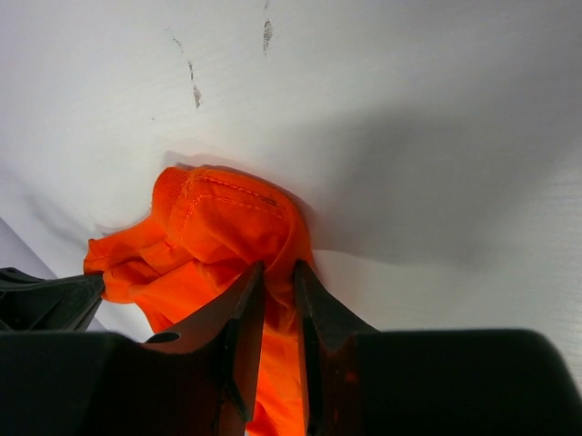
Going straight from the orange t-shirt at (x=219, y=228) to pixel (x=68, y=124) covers 0.148 m.
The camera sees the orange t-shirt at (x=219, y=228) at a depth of 0.157 m.
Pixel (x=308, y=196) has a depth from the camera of 0.138 m.
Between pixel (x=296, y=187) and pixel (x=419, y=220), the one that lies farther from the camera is pixel (x=296, y=187).
